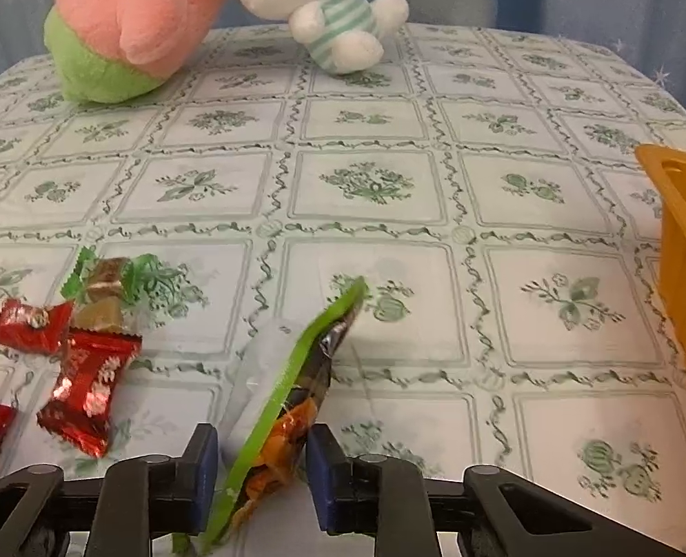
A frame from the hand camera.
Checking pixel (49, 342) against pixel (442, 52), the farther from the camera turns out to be pixel (442, 52).
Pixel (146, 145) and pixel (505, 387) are 27.7cm apart.
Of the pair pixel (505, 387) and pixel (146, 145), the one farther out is pixel (146, 145).
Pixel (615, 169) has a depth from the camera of 31.4cm.
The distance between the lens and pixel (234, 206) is 27.5cm.
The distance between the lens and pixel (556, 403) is 18.8cm.
